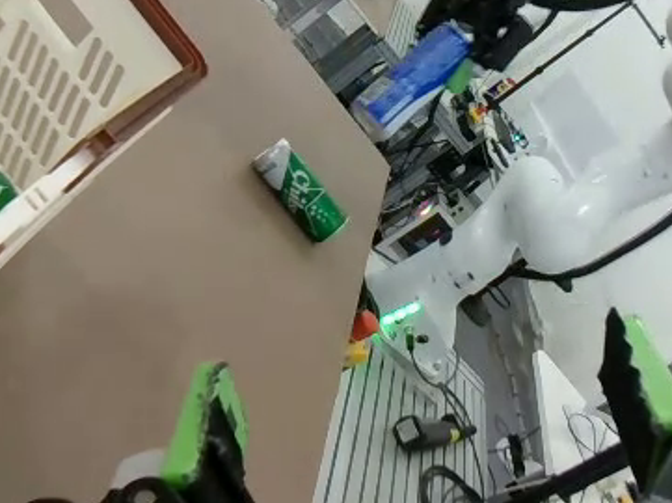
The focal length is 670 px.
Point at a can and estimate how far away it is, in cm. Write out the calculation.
Position in the image: (302, 194)
Endpoints: (267, 150), (334, 235)
Size in pixels = √((334 - 267)² + (235 - 150)²) = 108 px
Actual size ≈ 13.5 cm
Distance = focal length · actual size / size in pixels = 670 · 13.5 / 108 = 83.8 cm
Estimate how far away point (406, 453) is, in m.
0.981
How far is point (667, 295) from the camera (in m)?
3.809
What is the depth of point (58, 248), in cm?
48.0
